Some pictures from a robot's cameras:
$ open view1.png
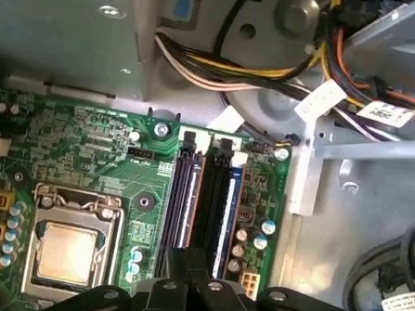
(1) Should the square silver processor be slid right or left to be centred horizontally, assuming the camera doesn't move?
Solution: Right.
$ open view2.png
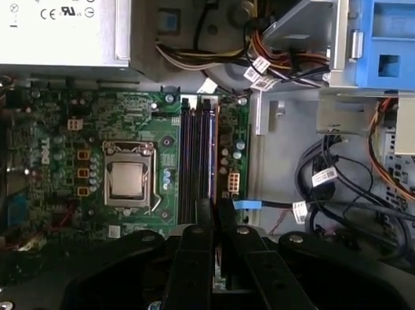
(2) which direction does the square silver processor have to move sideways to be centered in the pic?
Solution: Right.
